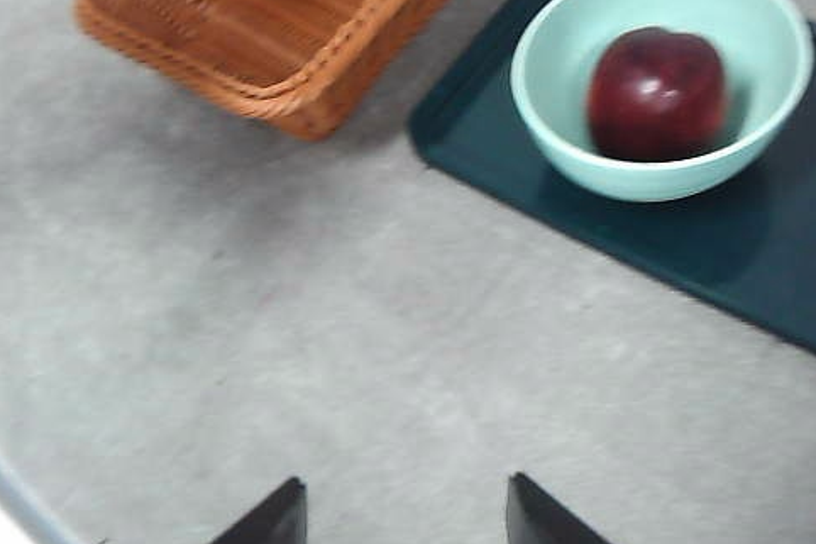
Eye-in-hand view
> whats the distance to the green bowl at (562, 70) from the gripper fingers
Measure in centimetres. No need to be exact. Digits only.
30
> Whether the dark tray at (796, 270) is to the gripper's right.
yes
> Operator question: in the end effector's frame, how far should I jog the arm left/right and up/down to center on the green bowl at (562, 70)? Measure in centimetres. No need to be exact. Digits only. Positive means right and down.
(8, -5)
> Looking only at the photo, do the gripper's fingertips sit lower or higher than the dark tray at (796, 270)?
lower
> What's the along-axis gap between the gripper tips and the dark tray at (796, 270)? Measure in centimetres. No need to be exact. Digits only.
21
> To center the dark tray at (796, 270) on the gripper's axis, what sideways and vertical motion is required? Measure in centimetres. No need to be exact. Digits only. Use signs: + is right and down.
(17, 3)
